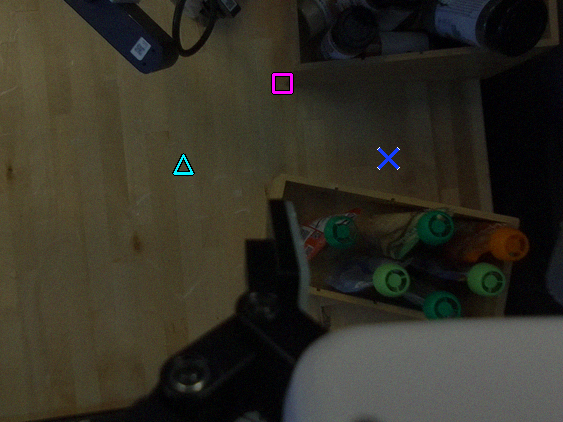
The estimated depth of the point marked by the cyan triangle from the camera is 58.6 cm.
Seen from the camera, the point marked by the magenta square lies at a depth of 61.1 cm.
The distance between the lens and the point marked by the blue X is 63.5 cm.
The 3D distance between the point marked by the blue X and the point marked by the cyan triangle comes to 26.3 cm.
